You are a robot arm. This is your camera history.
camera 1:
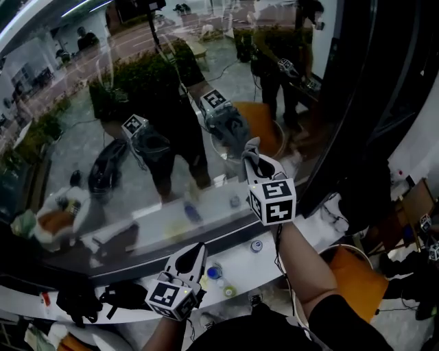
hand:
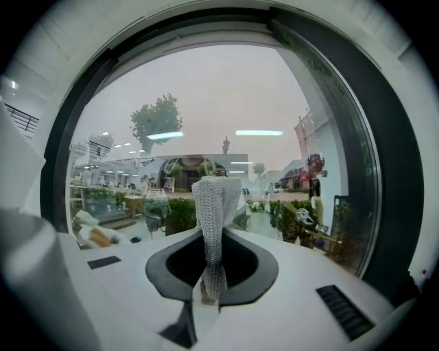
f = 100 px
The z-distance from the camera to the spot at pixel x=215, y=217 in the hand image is 23.9 centimetres.
